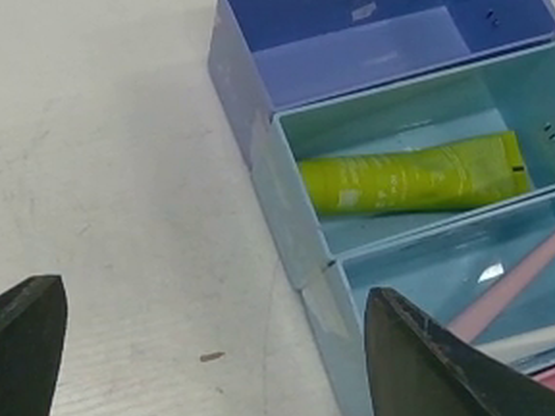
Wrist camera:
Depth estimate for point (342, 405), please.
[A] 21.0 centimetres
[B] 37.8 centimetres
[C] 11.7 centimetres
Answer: [B]
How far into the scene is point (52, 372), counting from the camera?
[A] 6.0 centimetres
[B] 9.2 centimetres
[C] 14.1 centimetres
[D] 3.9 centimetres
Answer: [C]
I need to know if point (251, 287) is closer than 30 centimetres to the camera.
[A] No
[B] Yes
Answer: [A]
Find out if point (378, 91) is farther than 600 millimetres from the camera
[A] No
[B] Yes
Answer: [A]
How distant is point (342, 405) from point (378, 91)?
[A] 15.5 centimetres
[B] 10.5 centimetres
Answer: [A]
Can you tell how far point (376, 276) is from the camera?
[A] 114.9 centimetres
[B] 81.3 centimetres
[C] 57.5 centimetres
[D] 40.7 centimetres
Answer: [D]
